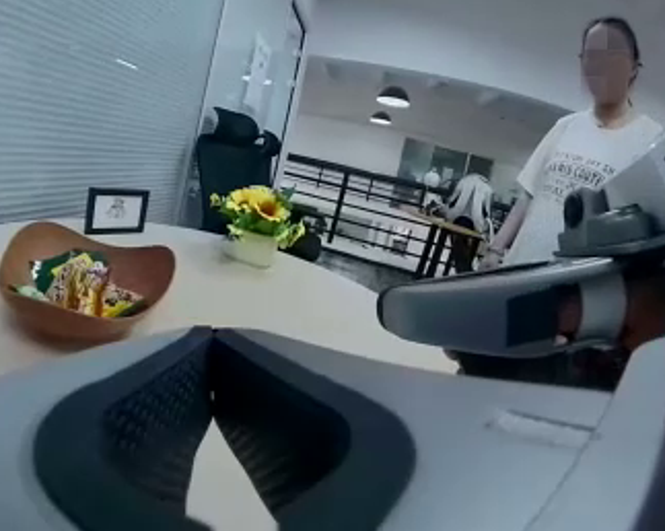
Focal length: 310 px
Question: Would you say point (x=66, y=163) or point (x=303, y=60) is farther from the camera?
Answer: Point (x=303, y=60).

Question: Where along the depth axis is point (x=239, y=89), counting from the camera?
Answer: 1562 millimeters.

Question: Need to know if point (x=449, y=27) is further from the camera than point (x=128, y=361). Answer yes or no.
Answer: Yes.

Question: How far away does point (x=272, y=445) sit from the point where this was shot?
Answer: 91 millimeters.

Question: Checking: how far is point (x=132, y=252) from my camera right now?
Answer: 416 millimeters.

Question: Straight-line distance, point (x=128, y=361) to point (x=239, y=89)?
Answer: 1866 millimeters.

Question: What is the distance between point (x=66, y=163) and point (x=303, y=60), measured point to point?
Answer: 3094 millimeters.

